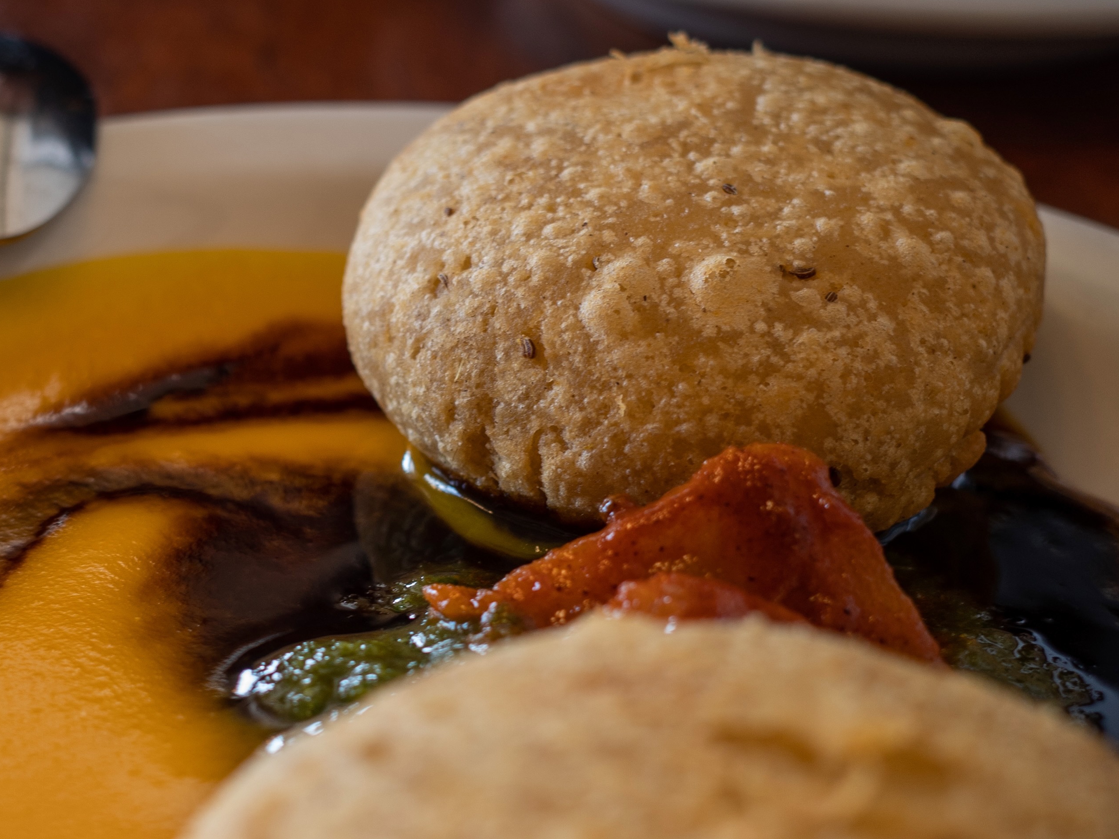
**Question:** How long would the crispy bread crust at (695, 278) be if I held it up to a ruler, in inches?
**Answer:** 3 inches

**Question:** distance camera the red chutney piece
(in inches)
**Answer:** 9 inches

